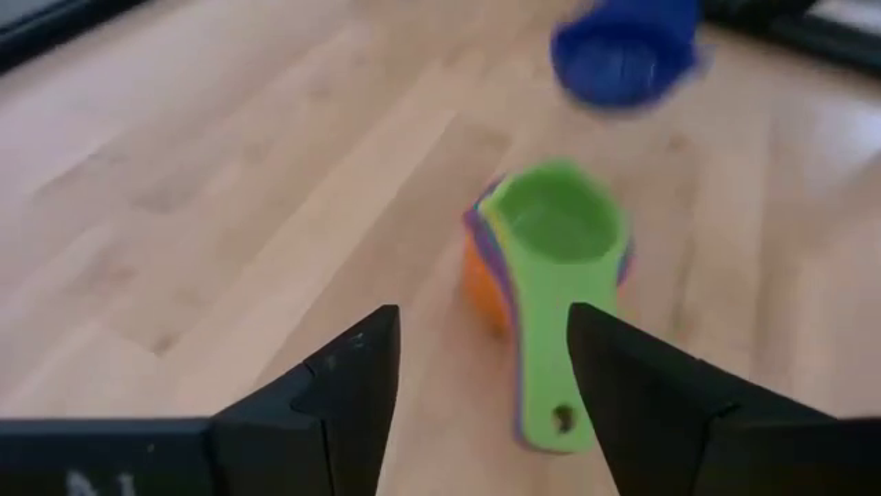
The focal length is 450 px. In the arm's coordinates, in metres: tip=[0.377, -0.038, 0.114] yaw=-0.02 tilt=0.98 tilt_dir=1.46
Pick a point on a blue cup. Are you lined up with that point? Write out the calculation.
Blue cup: at (622, 53)
Where the gripper would land if lowered straight down: (431, 449)
Error right in the image ~ 0.061 m
Error up in the image ~ 0.119 m
Image right, in the arm's axes = (cos(yaw), sin(yaw)) = (cos(-0.02), sin(-0.02)) = (1.000, -0.020)
Image up, in the arm's axes = (-sin(yaw), cos(yaw)) = (0.020, 1.000)
Move = error right * image right + error up * image up = 0.061 * (1.000, -0.020) + 0.119 * (0.020, 1.000) = (0.063, 0.118) m
Goal = tip + move = (0.377, -0.038) + (0.063, 0.118) = (0.440, 0.080) m
Distance to move = sqrt(0.063**2 + 0.118**2) = 0.134 m
Lined up (within 0.02 m)? 0.134 >= 0.02, so no
